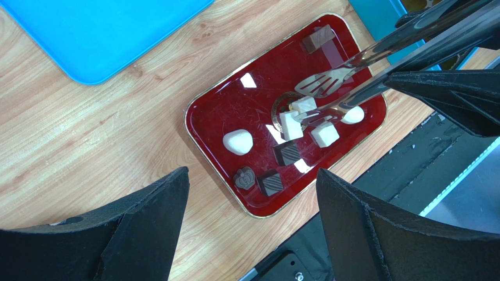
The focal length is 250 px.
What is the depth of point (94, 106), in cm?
26.3
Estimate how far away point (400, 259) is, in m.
0.063
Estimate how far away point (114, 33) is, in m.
0.260
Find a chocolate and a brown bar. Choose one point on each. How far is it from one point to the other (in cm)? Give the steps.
Chocolate: at (268, 180), depth ≈ 30.6 cm
Brown bar: at (323, 35), depth ≈ 31.2 cm
Gap across the image ≈ 19.0 cm
Depth gap = 31.2 - 30.6 = 0.6 cm
Total distance = √(gap across the image² + depth gap²) = √(19.0² + 0.6²) = 19.0 cm
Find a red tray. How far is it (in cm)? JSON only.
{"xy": [233, 107], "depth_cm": 30.2}
